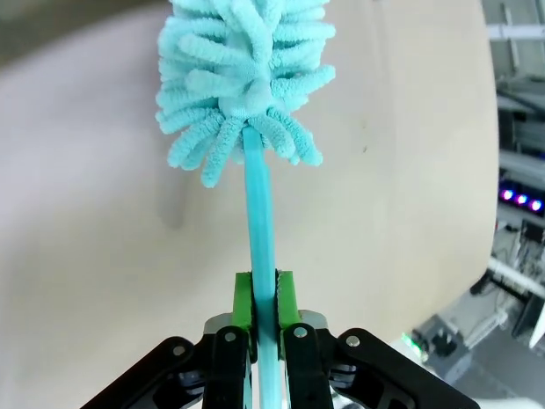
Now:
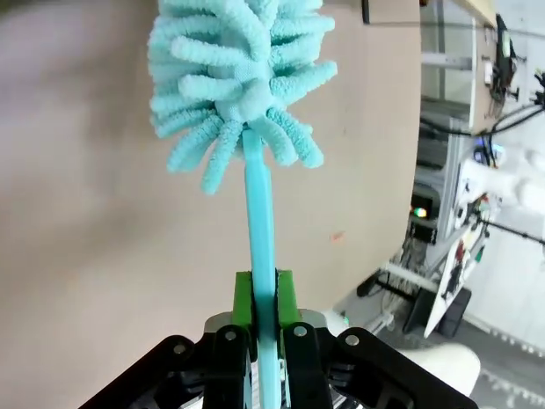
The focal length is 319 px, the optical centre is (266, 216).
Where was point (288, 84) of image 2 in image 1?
moved
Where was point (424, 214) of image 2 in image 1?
[540, 208]
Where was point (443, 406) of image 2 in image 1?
on the gripper
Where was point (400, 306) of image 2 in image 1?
[514, 305]
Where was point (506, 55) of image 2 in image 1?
out of view
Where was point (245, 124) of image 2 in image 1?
moved
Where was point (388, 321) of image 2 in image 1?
[502, 320]
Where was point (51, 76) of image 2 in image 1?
out of view
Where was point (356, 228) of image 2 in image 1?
[404, 268]
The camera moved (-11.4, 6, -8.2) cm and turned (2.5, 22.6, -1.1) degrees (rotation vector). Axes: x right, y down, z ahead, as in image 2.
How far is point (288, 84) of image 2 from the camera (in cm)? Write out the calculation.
Same point in image 1: it moved, so can't triangulate
Depth ≈ 11.9 cm
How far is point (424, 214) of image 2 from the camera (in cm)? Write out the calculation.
Same point in image 1: (540, 208)
Lens distortion: too large to triangulate
Depth ≈ 196.3 cm
